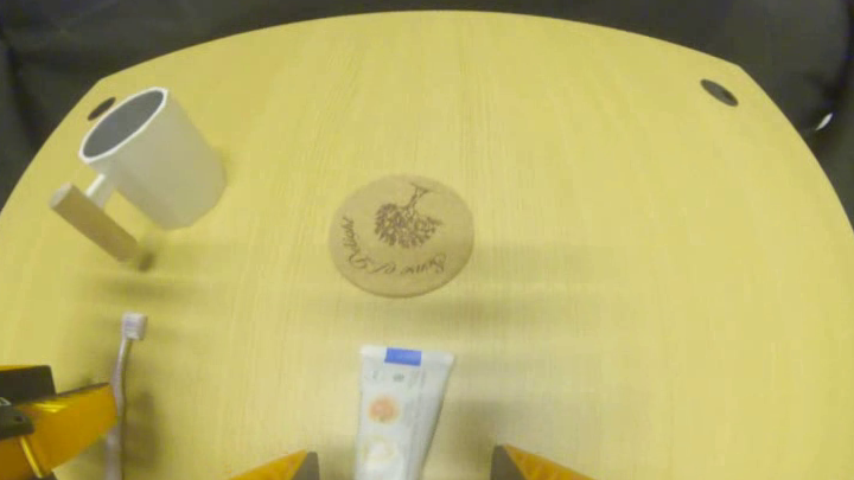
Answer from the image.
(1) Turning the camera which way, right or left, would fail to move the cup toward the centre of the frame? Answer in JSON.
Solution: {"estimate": "right"}
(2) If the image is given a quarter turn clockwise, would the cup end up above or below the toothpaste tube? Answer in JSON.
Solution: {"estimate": "above"}
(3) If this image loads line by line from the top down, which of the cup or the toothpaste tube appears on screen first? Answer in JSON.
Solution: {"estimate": "the cup"}
